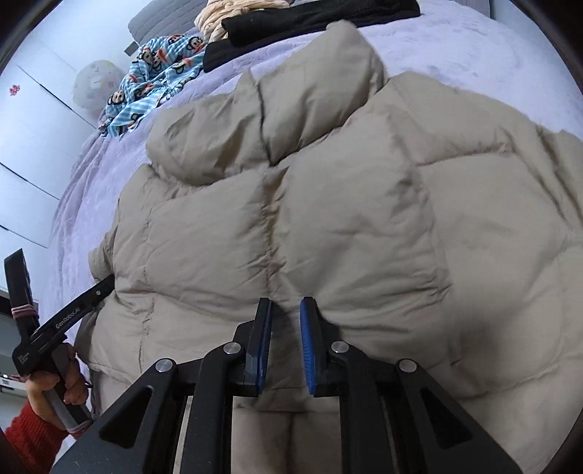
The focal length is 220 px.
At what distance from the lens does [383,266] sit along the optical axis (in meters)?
0.096

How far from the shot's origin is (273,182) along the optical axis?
0.138m

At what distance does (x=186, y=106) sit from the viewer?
17.7 centimetres

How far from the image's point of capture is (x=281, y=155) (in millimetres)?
154

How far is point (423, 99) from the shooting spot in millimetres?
105

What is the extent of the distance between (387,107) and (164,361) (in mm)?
180

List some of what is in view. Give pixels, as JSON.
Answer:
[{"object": "red sleeve", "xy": [28, 434]}, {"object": "grey headboard", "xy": [160, 22]}]

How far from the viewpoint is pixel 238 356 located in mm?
73

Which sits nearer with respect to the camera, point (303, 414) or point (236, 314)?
point (303, 414)

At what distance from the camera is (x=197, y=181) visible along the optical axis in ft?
0.577

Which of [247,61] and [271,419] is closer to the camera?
[271,419]

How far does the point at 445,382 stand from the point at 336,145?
5.58 inches

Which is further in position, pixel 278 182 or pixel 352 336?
pixel 278 182

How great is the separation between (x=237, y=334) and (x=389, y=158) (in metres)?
0.112

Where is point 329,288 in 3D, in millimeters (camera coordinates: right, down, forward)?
(22, 19, 109)

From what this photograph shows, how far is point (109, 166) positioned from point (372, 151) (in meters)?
0.542

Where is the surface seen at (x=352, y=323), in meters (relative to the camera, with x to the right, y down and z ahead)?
(0.033, 0.036, 0.101)

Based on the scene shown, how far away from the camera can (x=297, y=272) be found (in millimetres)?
118
